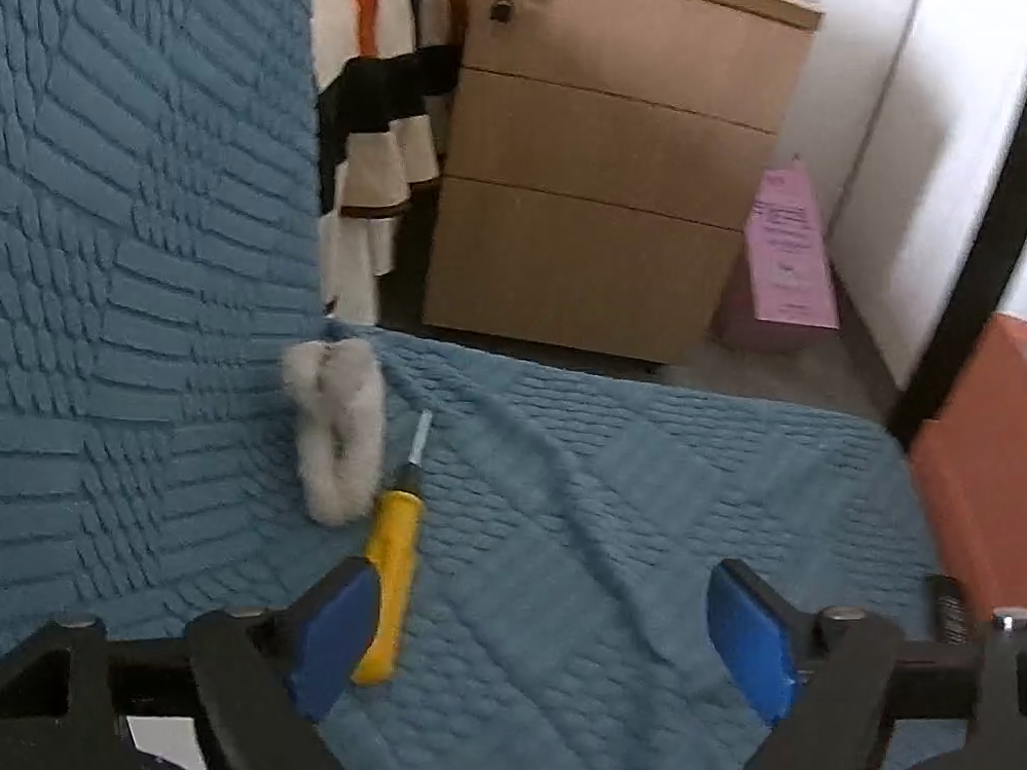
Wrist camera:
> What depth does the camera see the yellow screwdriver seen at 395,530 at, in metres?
0.332 m.
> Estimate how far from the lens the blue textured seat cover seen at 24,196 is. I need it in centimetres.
16.9 cm.
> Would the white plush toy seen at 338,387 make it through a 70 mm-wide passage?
Yes.
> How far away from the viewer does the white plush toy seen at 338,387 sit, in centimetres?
34.7 cm.
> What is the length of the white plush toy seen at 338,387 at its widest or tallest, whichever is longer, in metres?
0.086 m.
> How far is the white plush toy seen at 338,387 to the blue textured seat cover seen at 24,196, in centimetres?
19.1 cm.
